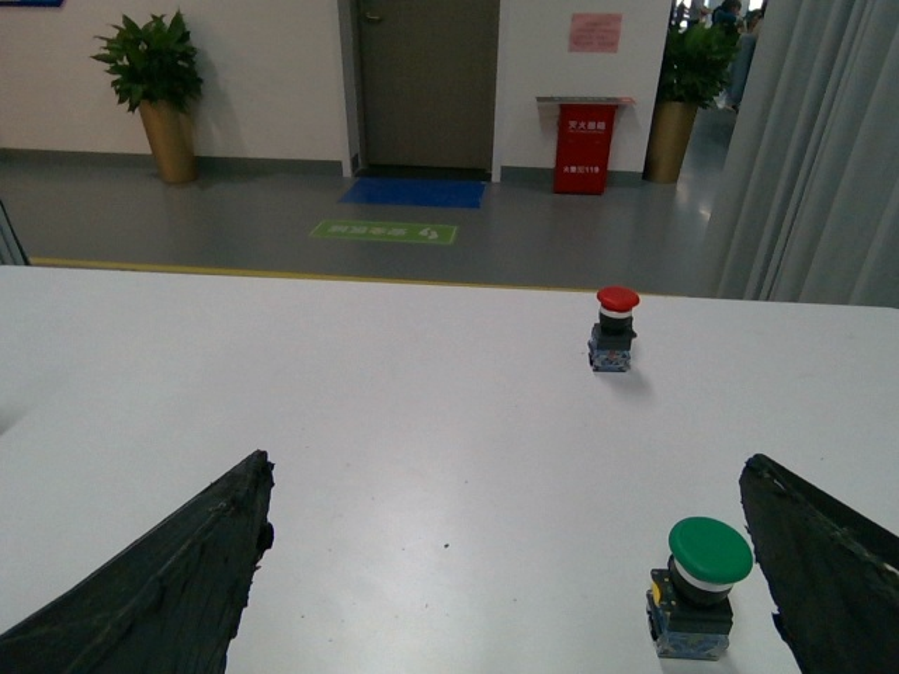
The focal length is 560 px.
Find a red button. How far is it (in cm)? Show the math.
Pixel: (615, 298)
Edge pixels: (599, 299), (639, 299)
Apparent size = 639 − 599 = 40 px
Physical size ≈ 3.5 cm
Depth = focal length × physical size / apparent size = 560 × 3.5 / 40 = 49.0 cm
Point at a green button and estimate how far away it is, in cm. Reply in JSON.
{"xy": [712, 553], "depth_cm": 25.5}
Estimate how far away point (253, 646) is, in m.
0.30
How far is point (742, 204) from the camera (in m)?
1.67
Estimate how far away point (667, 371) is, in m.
0.53
